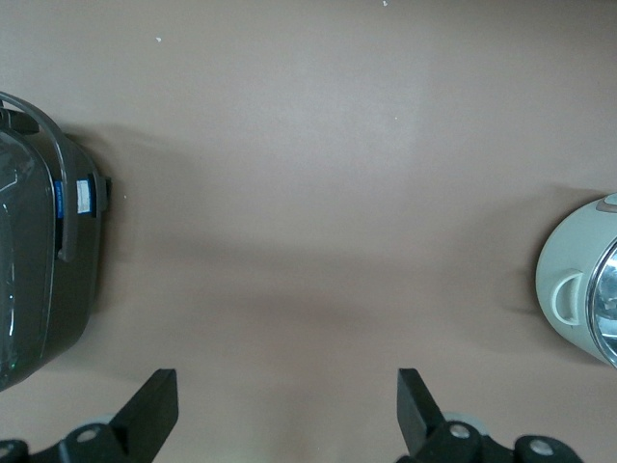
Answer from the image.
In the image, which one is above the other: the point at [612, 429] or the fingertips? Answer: the fingertips
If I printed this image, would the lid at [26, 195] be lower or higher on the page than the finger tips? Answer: higher
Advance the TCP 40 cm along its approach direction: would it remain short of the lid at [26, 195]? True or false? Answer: false
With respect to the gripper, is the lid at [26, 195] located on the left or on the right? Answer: left
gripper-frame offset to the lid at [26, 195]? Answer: left by 32.2 cm, up by 8.5 cm, forward by 27.5 cm
